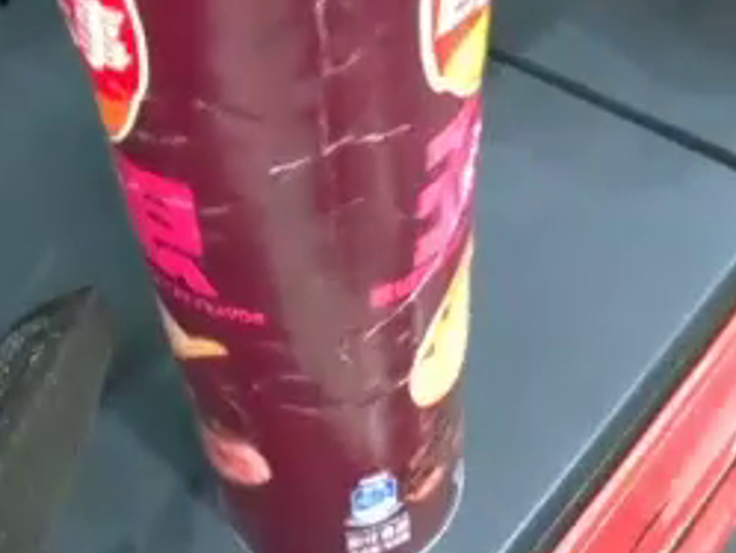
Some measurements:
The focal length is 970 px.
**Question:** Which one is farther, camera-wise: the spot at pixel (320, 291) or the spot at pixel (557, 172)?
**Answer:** the spot at pixel (557, 172)

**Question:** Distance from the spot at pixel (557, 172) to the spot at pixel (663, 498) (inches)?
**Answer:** ~4.7 in

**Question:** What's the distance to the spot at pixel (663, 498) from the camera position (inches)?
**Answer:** ~11.2 in

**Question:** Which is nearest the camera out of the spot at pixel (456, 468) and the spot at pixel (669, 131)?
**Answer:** the spot at pixel (456, 468)

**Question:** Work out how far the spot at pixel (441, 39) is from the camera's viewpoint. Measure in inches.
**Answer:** ~5.6 in

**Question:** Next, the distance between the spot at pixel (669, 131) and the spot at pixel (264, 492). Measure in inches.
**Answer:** ~8.8 in

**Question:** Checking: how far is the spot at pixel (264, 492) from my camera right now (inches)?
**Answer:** ~8.3 in

